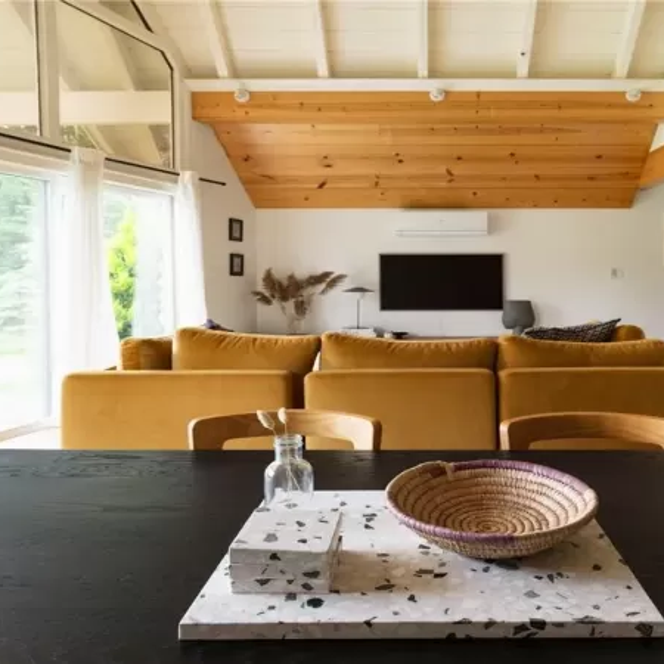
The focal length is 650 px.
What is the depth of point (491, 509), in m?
1.027
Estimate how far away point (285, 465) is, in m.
1.110
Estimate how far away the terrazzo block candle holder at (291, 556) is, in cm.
80.5
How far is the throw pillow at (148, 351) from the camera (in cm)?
320.9
